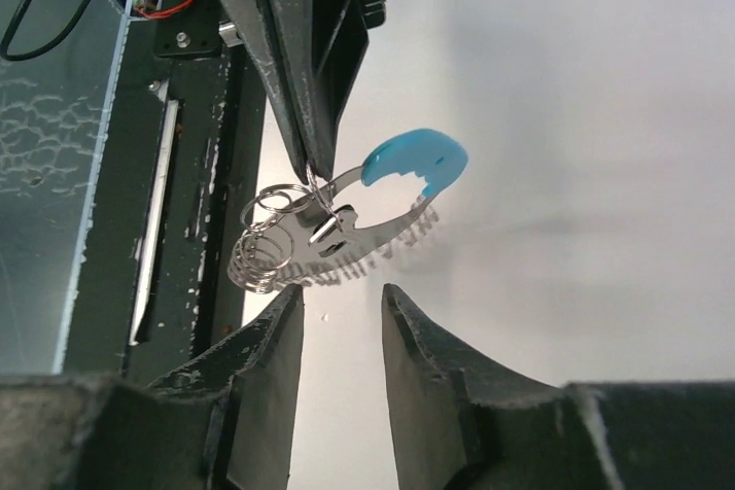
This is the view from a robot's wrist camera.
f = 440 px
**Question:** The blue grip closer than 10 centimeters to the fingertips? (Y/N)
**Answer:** Y

